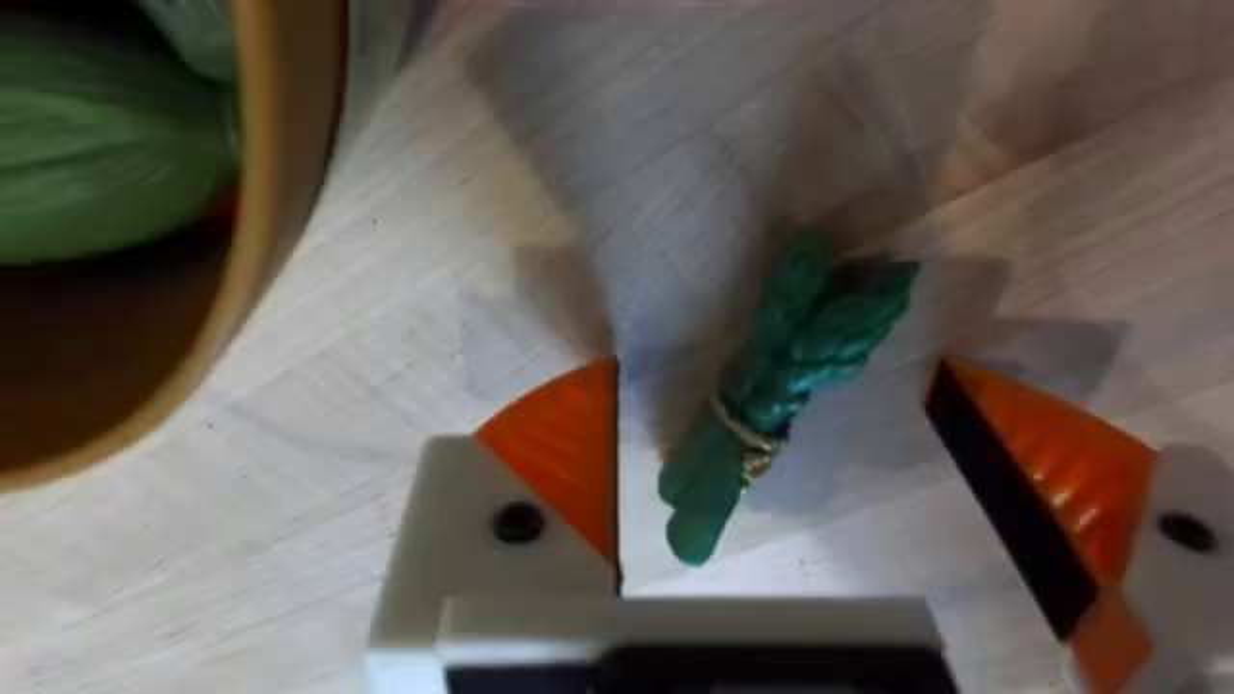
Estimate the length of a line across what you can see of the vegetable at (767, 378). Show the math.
Physical size ≈ 8.6 cm
Edge pixels: (669, 507), (857, 262)
Size in pixels = √((857 - 669)² + (507 - 262)²) = 309 px
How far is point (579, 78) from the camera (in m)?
0.154
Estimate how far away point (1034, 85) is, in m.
0.152
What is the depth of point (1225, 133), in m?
0.156
